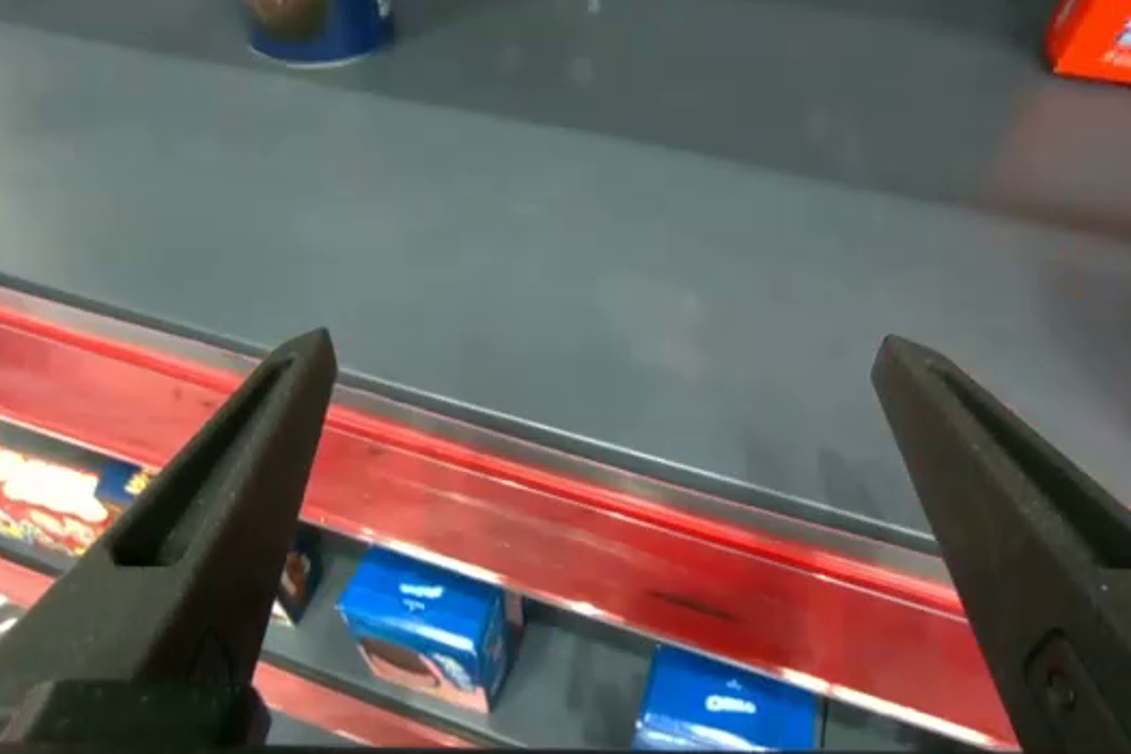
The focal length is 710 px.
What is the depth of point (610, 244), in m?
0.215
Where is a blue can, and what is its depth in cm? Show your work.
Location: (315, 29)
Opposite edges: (248, 28), (393, 28)
Size in the image = 393 - 248 = 145 px
Real size ≈ 5.6 cm
Depth = focal length · real size / size in the image = 710 · 5.6 / 145 = 27.4 cm
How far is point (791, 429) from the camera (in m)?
0.173
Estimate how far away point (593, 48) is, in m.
0.294
